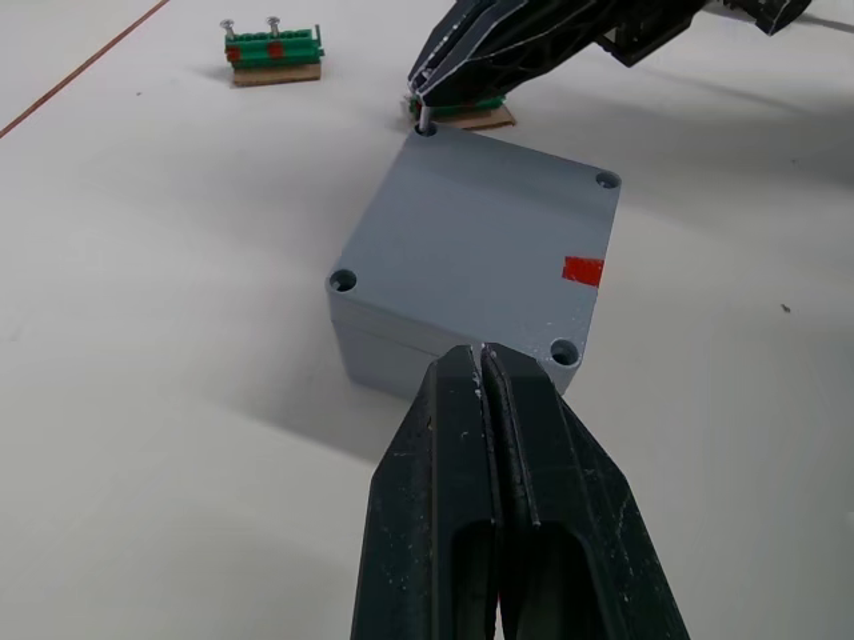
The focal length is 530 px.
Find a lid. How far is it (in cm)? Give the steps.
Location: (481, 222)
Endpoints: (364, 218), (597, 282)
Size in pixels = sqrt((597 - 364)**2 + (282 - 218)**2) = 242 px
True size ~ 6.7 cm
Distance = focal length * true size / size in pixels = 530 * 6.7 / 242 = 14.7 cm
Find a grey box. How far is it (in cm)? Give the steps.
Location: (400, 359)
Endpoints: (347, 241), (594, 306)
Size in pixels = sqrt((594 - 347)**2 + (306 - 241)**2) = 255 px
True size ~ 6.9 cm
Distance = focal length * true size / size in pixels = 530 * 6.9 / 255 = 14.3 cm
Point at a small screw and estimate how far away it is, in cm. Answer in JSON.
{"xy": [426, 123], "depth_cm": 16.6}
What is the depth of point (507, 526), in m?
0.06
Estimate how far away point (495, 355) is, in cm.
8.3
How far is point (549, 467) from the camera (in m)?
0.06
